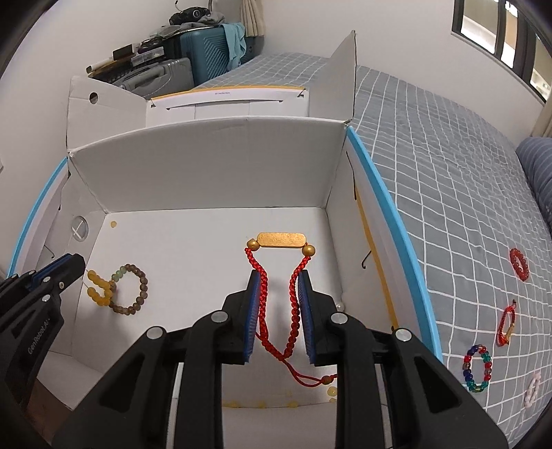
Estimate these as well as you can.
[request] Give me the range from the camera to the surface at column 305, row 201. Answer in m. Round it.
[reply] Approx. 0.26 m
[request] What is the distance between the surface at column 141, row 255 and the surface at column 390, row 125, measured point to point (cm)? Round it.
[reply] Approx. 63 cm
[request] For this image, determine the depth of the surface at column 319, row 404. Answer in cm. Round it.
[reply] Approx. 13 cm
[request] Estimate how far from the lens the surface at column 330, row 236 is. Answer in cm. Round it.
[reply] Approx. 24 cm
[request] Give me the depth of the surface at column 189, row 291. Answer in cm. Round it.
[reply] Approx. 19 cm
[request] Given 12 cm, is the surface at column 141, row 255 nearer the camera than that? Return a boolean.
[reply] False
